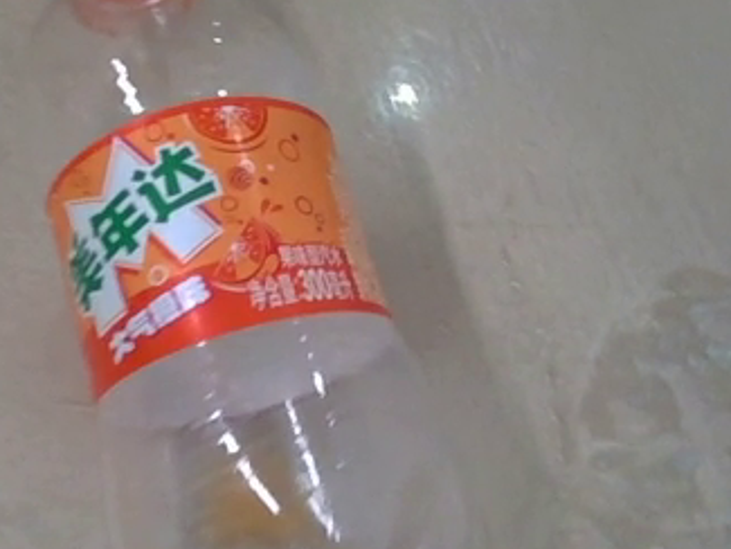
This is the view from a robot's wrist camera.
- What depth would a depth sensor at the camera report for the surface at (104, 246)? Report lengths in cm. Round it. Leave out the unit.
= 15
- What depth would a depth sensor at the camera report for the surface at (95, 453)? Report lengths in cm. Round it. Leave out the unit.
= 18
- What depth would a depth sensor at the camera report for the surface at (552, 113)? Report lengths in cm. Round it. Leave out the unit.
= 25
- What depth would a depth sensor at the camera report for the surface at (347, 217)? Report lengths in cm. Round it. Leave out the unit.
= 16
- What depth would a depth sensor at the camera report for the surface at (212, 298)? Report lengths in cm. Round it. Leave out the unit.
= 14
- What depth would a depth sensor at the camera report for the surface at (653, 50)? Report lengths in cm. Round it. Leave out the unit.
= 27
